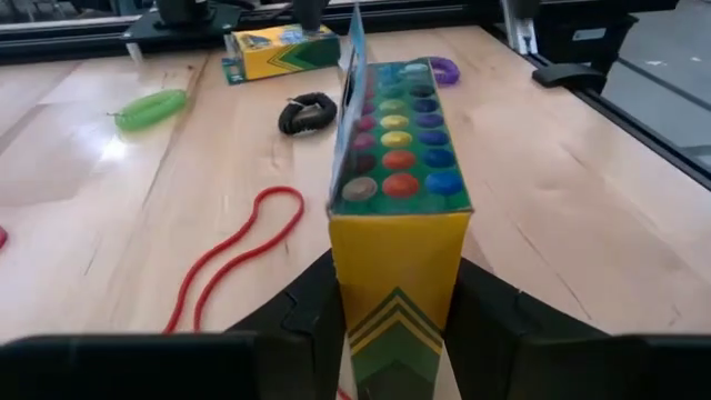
Order the surface at (410,97) and the surface at (543,38) by distance to the camera: which is closest?
Answer: surface at (410,97)
farther from camera: the surface at (648,251) or the surface at (357,111)?
Answer: surface at (648,251)
Need depth of the surface at (156,160) from the camera. (Unit: cm) Number only.
Answer: 25.2
Could you estimate how far the surface at (277,146) is from the camera in cm? Number only.
Answer: 26.0
Say the depth of the surface at (104,147). (Unit: cm) Number only.
Answer: 26.7
